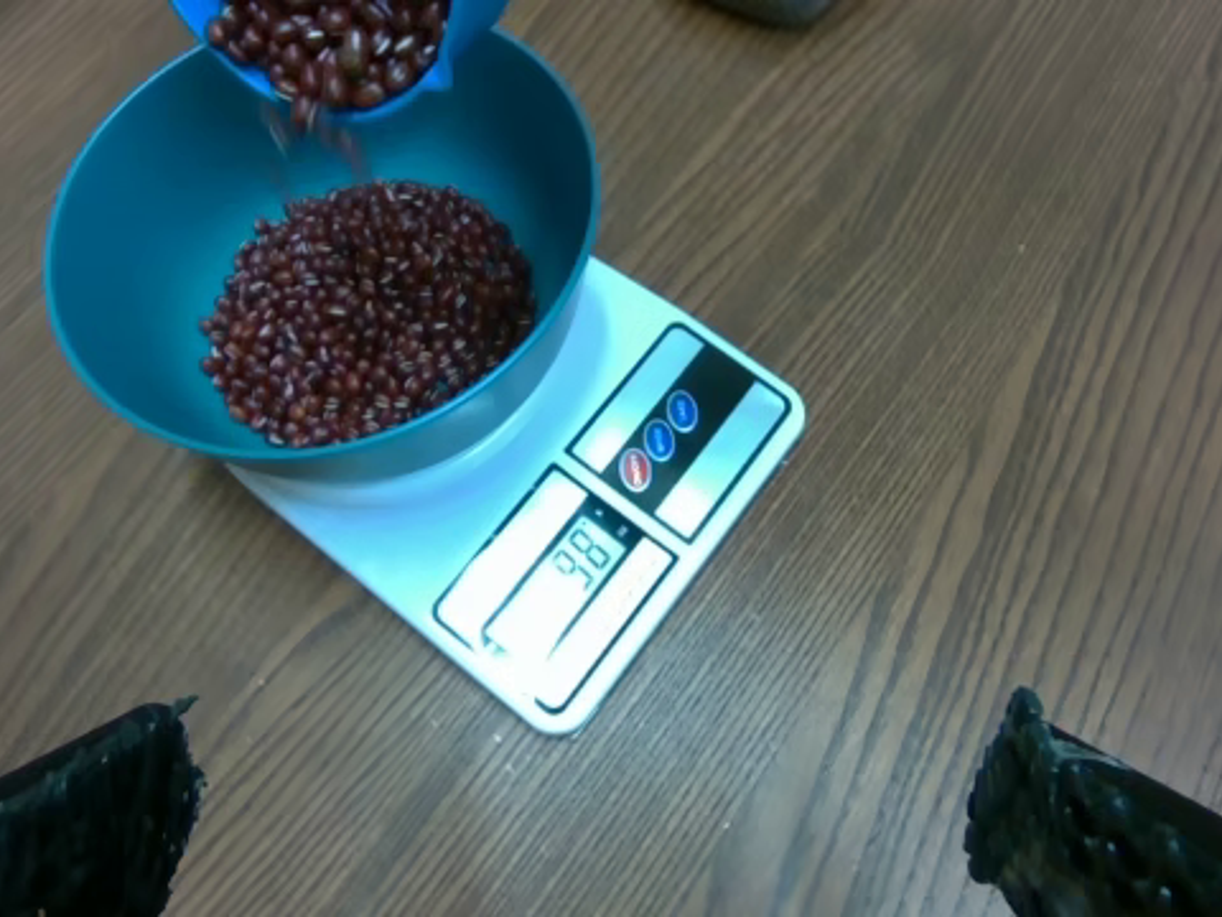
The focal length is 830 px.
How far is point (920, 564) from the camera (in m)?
0.296
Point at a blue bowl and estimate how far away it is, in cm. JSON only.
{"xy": [179, 174], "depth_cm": 28.4}
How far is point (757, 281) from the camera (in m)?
0.346
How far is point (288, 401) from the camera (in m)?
0.279
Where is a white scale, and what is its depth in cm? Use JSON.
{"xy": [535, 546], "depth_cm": 28.6}
